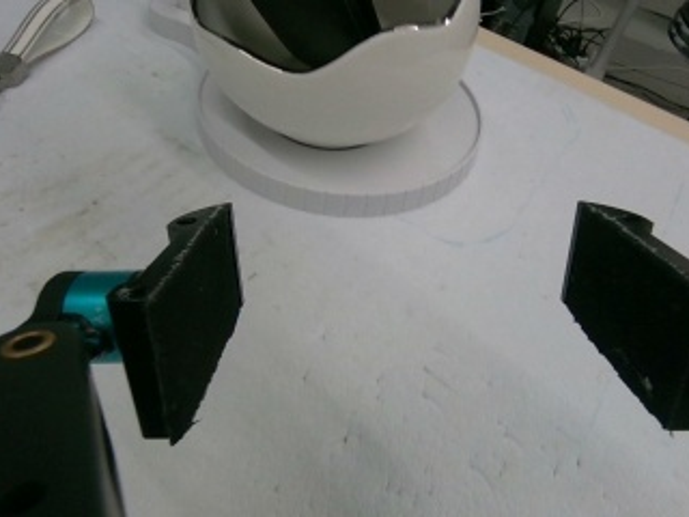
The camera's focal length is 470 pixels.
What is the distance between the camera and the bowl seen at (341, 89) (inches)? No need to be exact. Just the number.

7

need distance the surface at (504, 179) to the bowl seen at (341, 89)
In inches, please. No need to be exact. Just the number.

5

Compute the depth of the surface at (336, 179) in camera coordinates. In inches, please. No need to be exact. Just the number.

9

Which is closer: the surface at (72, 378), the surface at (683, 438)?

surface at (72, 378)

Looking at this photo, is the surface at (504, 179) or the surface at (354, 278) farther from where the picture was taken?

surface at (504, 179)

From this vantage point, how far off is the surface at (272, 375) (inches)? No need to be exact. Just the number.

7

the depth at the surface at (614, 416) (inches)? No need to be exact. Just the number.

7

What is the true 3D distance from the surface at (336, 179) to the surface at (72, 378) (inches)? No need to be exact. Just the number.

7

